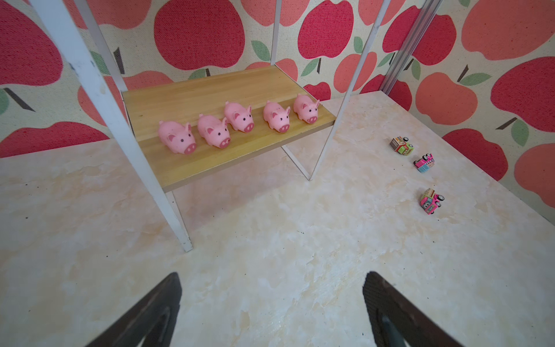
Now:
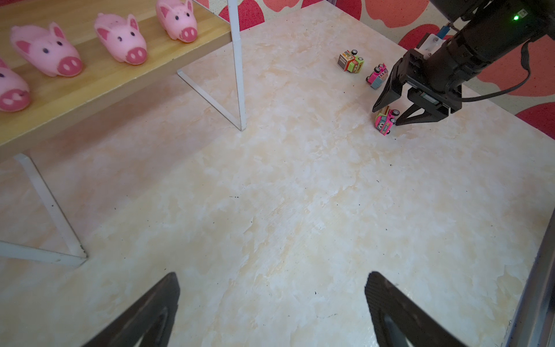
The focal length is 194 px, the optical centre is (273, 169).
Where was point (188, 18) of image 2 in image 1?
[315, 111]
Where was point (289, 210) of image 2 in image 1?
[344, 255]
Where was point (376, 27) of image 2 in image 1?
[423, 121]
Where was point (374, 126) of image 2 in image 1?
[419, 204]
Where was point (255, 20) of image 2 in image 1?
[324, 96]
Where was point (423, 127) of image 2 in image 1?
[465, 216]
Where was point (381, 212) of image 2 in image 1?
[423, 281]
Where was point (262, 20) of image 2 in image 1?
[329, 97]
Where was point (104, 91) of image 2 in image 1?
[265, 145]
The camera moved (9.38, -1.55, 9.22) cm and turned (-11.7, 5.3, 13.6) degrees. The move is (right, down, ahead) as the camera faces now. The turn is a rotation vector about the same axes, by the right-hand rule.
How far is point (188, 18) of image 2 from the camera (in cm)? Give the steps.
Match in image 1: (315, 111)
Lens distortion: small, but non-square pixels can throw off triangulation
Estimated depth ≈ 18.9 cm
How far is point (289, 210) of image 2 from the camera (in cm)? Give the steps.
Match in image 1: (344, 255)
Lens distortion: small
With the camera's turn undone = (344, 255) rotated by (11.7, -5.3, -13.6) degrees = (333, 194)
Disparity in x = 333 - 289 = 44 px
Pixels from centre = 333 - 273 = 60 px
Depth = (focal length · move right - pixels from centre · move ahead) / disparity = (194 · 9.38 - 60 · 9.22) / 44 = (1819.72 - 553.2) / 44 = 1266.52 / 44 = 28.8 cm
